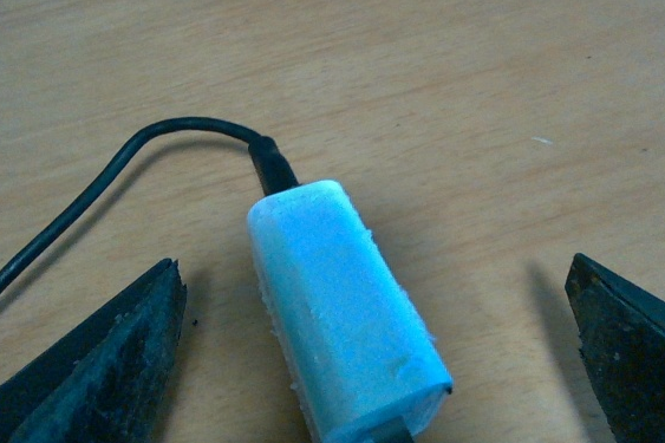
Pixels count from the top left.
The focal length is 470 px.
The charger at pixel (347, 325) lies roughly 1.6 cm from the fingertips.
